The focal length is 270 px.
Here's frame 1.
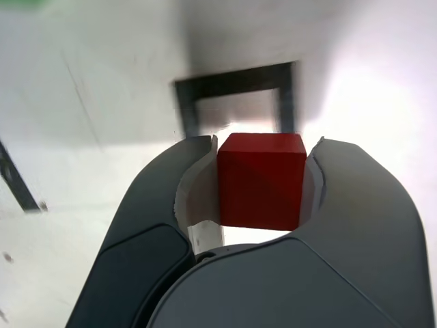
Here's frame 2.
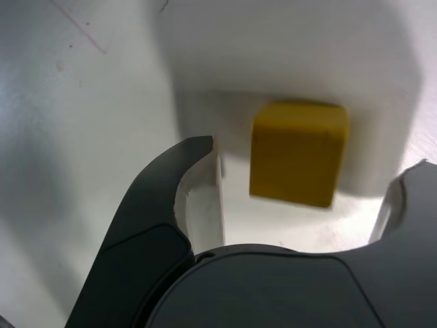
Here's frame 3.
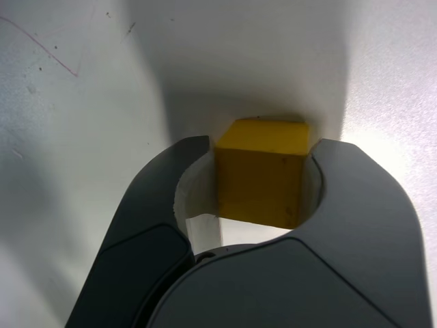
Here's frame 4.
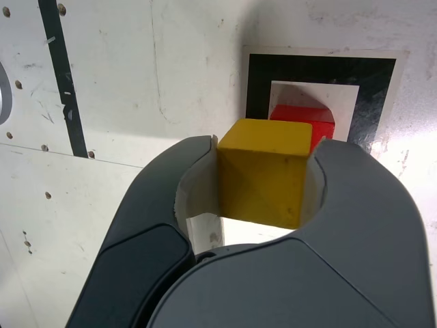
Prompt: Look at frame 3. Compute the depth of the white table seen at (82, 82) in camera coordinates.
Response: 0.163 metres.

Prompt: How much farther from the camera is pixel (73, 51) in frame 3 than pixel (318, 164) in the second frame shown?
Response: 0.038 metres.

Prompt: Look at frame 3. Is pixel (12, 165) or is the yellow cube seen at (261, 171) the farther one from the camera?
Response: Pixel (12, 165).

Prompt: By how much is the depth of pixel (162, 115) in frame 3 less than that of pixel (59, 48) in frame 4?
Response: 0.091 metres.

